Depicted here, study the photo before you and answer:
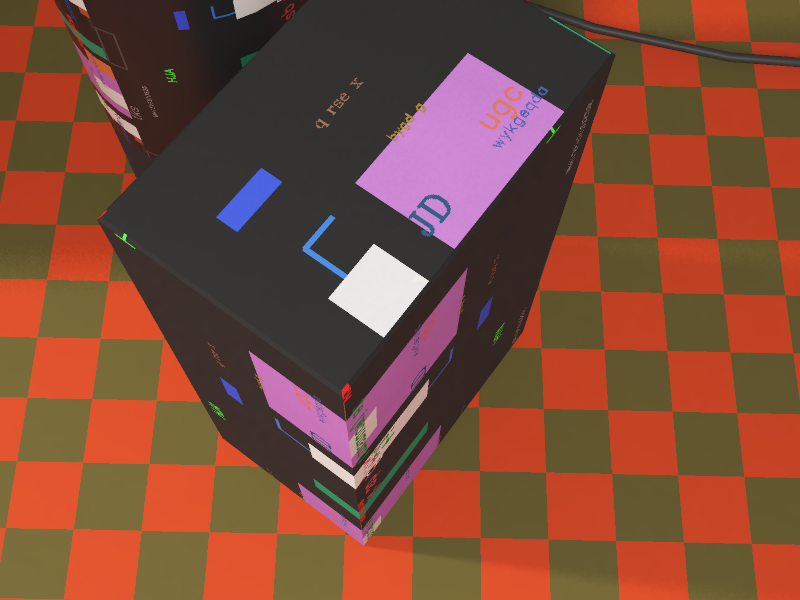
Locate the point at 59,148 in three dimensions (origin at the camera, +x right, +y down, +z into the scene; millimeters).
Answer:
(-131, -58, 396)

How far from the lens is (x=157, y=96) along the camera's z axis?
307 millimetres

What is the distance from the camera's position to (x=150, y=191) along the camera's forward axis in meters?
0.202

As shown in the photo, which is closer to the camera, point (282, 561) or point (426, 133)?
point (426, 133)

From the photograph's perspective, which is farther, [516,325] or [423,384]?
[516,325]

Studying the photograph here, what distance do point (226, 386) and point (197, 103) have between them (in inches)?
3.77

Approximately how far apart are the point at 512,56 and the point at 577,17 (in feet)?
0.714

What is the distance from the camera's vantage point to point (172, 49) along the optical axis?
11.18 inches

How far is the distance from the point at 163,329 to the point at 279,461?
0.235 feet

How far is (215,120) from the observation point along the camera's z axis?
8.21 inches

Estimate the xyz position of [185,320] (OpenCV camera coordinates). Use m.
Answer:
(-0.047, 0.004, 0.225)

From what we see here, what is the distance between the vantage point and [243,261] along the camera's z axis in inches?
7.74

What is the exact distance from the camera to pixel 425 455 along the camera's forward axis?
337 mm

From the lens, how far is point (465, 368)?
29.9cm

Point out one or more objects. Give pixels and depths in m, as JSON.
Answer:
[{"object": "box", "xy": [362, 232], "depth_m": 0.199}]

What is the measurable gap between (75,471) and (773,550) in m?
0.235

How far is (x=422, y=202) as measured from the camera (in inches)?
7.94

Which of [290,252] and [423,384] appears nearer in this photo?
[290,252]
